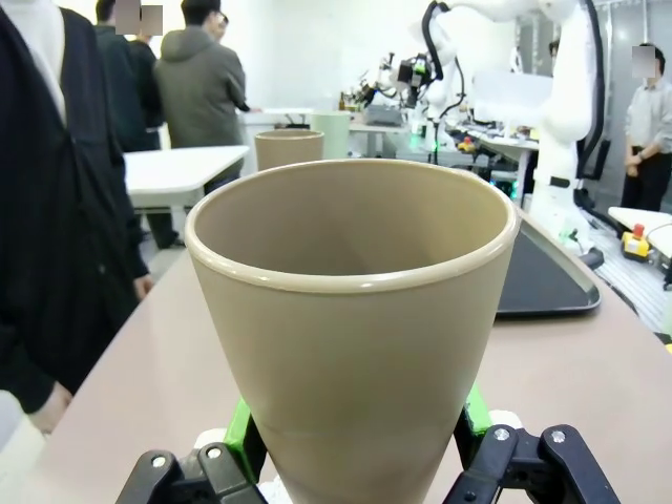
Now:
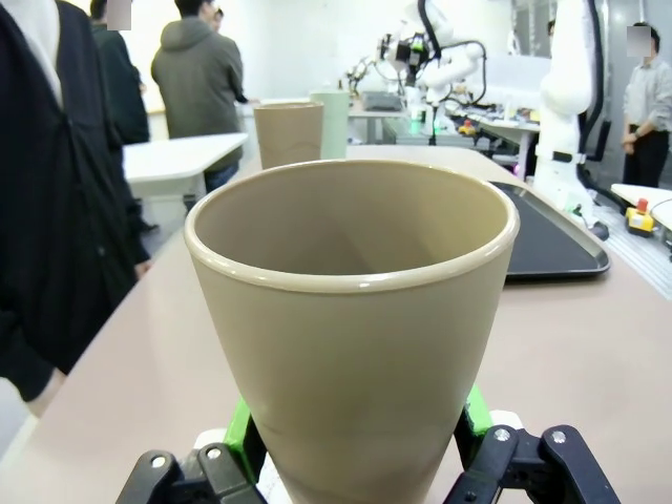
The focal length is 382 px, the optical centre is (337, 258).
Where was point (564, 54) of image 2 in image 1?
[566, 79]
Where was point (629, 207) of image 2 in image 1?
[625, 231]
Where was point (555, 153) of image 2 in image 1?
[553, 179]
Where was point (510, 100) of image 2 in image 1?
[511, 118]
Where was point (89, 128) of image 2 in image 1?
[92, 145]
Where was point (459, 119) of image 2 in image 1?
[459, 135]
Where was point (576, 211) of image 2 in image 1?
[572, 236]
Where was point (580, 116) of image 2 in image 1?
[579, 142]
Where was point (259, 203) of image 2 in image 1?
moved
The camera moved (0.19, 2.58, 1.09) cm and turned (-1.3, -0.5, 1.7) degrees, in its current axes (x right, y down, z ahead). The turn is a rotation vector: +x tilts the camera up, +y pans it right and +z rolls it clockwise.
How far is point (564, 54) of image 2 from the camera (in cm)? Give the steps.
In image 1: (566, 79)
Lens distortion: too large to triangulate
Depth ~ 68.6 cm
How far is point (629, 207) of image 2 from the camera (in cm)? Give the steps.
In image 1: (625, 231)
Lens distortion: too large to triangulate
Depth ~ 90.9 cm
